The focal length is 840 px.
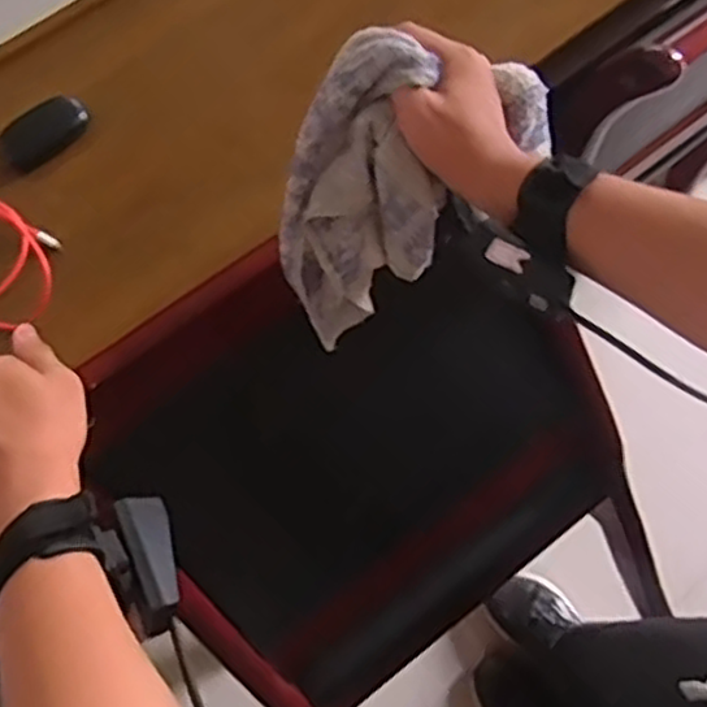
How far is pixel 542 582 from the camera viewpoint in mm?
1329

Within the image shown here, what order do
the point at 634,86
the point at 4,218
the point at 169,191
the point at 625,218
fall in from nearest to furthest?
the point at 625,218 < the point at 634,86 < the point at 4,218 < the point at 169,191

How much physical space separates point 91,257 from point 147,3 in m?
0.331

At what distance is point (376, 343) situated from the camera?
84.8cm

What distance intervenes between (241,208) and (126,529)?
1.749ft

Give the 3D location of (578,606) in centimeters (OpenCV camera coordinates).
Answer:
(34.4, 37.8, 131.9)

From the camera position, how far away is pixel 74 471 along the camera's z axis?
0.476 metres

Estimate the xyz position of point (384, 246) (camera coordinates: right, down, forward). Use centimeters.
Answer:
(2.1, -7.3, 55.7)

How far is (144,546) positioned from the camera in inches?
18.51

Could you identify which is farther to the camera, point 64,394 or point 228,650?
point 228,650

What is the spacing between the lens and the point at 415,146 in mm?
517

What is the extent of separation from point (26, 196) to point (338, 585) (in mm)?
507

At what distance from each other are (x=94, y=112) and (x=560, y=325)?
0.534 meters

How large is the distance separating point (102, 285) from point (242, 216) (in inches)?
7.03

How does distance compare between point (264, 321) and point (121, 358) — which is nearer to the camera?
point (121, 358)

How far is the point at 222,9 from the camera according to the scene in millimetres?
973

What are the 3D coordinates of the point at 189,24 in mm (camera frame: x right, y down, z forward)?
(-194, -390, 962)

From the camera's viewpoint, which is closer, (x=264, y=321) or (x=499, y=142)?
(x=499, y=142)

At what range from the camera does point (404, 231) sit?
0.545m

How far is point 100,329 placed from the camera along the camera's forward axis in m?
0.839

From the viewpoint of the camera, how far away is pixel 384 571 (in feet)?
2.979

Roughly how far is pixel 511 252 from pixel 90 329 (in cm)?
49.9

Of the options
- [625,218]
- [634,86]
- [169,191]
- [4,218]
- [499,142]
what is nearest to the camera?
[625,218]
